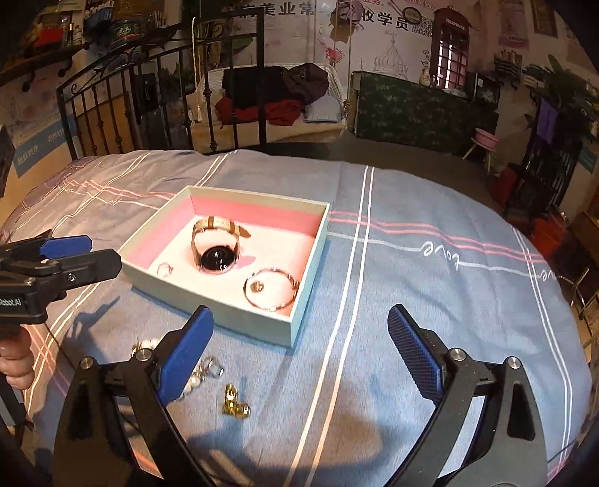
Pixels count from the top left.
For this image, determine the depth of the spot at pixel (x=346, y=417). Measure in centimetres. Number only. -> 13.1
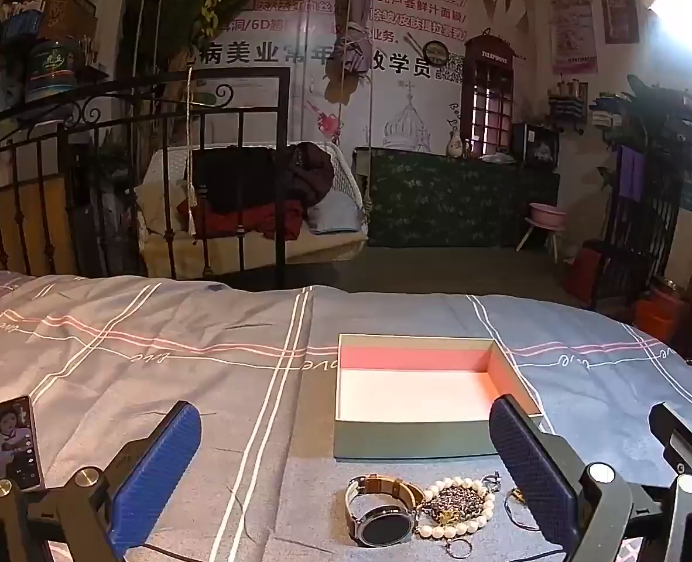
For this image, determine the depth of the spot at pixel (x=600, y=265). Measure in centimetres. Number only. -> 173.6
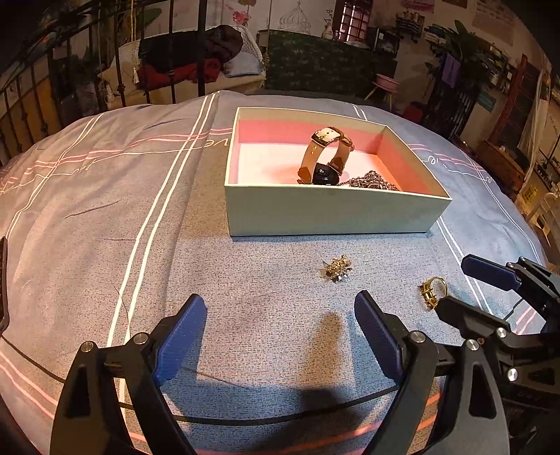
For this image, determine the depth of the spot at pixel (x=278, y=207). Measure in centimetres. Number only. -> 14.2
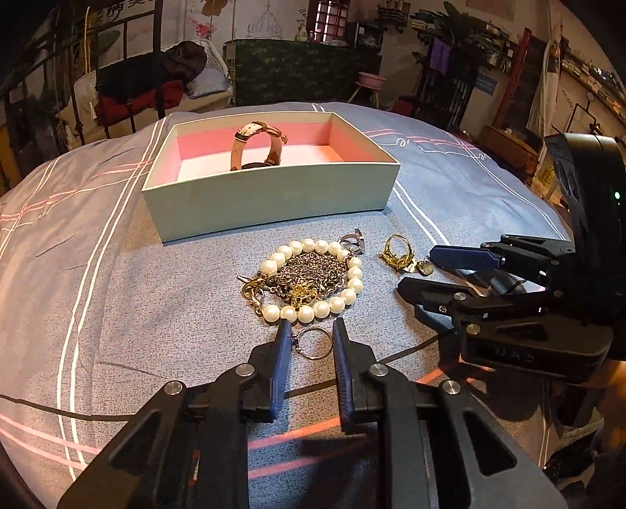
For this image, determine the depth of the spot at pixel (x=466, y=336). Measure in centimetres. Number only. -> 8.8
